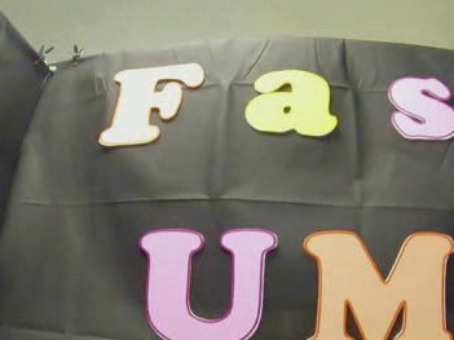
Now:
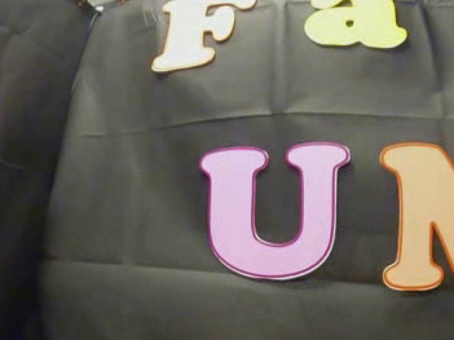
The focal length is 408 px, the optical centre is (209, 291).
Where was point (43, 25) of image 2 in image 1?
[1, 84]
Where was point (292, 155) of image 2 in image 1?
[226, 239]
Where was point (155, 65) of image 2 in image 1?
[103, 138]
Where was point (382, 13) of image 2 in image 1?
[317, 100]
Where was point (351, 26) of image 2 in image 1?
[287, 113]
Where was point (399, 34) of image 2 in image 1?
[330, 122]
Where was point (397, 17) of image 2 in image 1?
[331, 104]
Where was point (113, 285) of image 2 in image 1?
out of view
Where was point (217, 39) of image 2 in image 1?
[164, 117]
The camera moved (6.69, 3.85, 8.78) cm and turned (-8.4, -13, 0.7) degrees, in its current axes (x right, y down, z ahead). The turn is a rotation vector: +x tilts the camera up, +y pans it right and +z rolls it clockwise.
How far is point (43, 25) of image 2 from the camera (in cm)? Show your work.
In image 1: (1, 84)
Lens distortion: too large to triangulate
Depth: about 81.1 cm
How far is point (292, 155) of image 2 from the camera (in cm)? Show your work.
In image 1: (226, 239)
Lens distortion: too large to triangulate
Depth: about 72.9 cm
